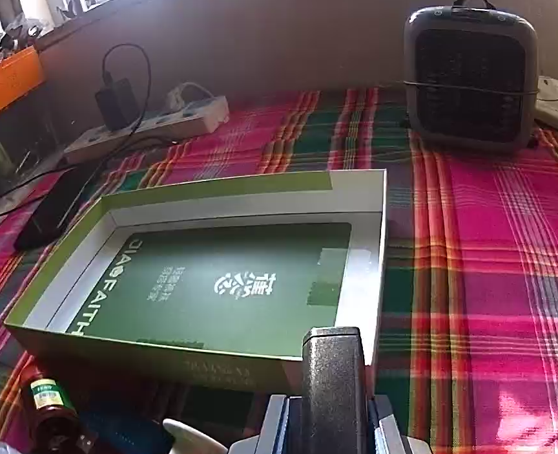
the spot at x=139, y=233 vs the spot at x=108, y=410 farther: The spot at x=139, y=233.
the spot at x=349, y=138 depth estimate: 380 mm.
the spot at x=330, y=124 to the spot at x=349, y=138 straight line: 56 mm.
